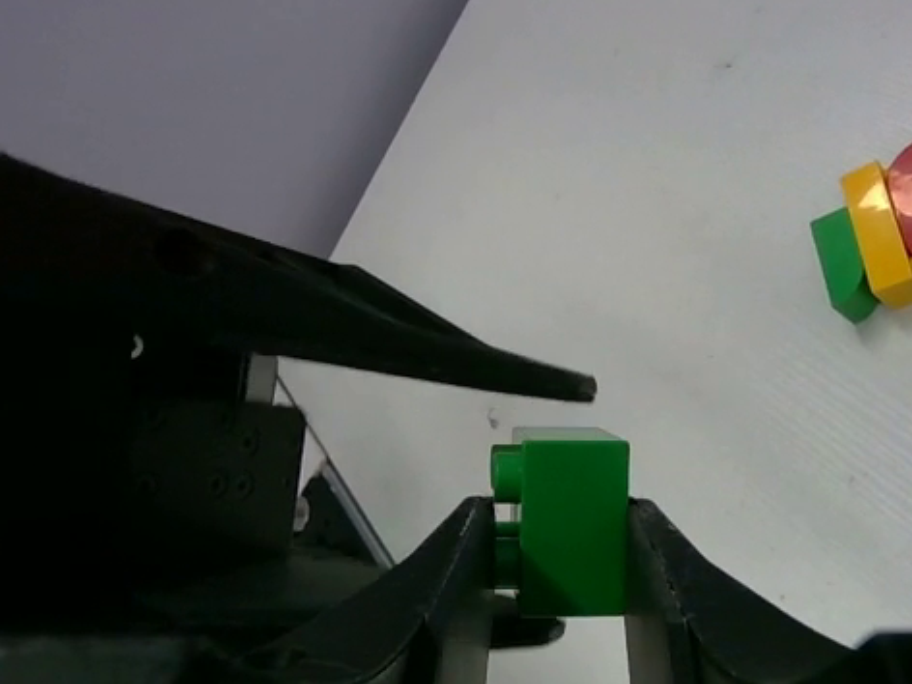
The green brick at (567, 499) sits 1.7cm from the gripper's fingertips.
